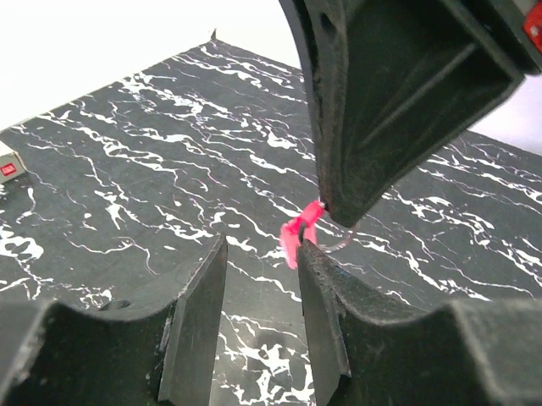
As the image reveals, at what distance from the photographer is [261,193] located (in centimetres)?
38.7

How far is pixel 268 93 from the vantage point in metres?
0.556

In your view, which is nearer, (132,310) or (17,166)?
(132,310)

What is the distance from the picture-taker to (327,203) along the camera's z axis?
0.140m

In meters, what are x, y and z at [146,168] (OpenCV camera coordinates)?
(-0.141, -0.043, 0.395)

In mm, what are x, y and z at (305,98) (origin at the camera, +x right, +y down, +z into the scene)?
(68, -179, 557)

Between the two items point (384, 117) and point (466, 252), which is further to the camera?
point (466, 252)

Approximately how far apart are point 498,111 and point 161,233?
57.0cm

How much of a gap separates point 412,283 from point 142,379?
31.6 centimetres

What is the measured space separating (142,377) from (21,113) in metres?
0.518

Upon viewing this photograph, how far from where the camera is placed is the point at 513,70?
102 mm

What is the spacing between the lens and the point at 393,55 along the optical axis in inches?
4.25

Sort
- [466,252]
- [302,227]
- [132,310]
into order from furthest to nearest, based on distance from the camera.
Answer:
[466,252], [302,227], [132,310]

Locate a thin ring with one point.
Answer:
[344, 245]

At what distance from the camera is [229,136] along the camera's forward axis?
18.05 inches

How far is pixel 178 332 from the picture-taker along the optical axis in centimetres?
7.2

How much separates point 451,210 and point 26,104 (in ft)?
1.894

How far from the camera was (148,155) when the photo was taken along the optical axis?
16.27 inches

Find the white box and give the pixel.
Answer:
(7, 161)
